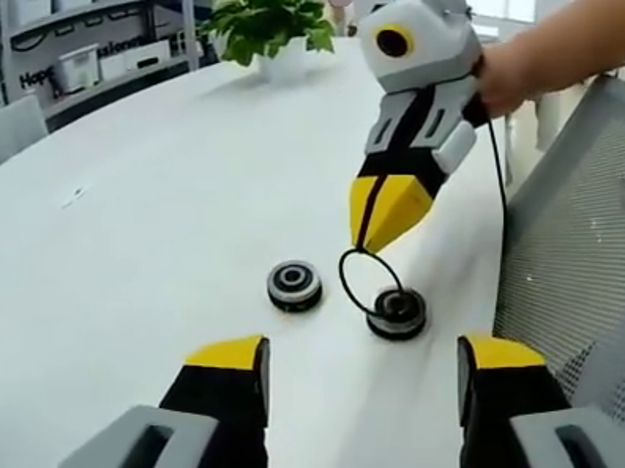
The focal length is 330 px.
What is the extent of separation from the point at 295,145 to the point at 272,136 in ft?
0.220

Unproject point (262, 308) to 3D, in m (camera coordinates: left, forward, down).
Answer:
(0.041, 0.263, 0.060)

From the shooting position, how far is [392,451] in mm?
163

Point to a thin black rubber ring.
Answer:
(344,270)

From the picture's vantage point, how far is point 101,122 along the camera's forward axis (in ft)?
2.594

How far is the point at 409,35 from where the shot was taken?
0.174 meters

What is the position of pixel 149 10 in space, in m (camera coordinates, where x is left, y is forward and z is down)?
(1.533, 2.152, -1.797)

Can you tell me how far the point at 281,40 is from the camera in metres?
0.754

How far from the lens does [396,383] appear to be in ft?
0.653

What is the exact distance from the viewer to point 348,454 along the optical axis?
0.166 m

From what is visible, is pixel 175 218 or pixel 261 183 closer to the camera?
pixel 175 218

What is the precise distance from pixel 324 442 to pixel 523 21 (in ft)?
18.668

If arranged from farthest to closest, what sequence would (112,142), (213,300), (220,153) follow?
1. (112,142)
2. (220,153)
3. (213,300)

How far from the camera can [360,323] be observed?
0.241m

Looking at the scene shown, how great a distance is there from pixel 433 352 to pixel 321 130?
0.426 metres

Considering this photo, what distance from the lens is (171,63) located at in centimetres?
213.0

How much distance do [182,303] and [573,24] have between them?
426 millimetres
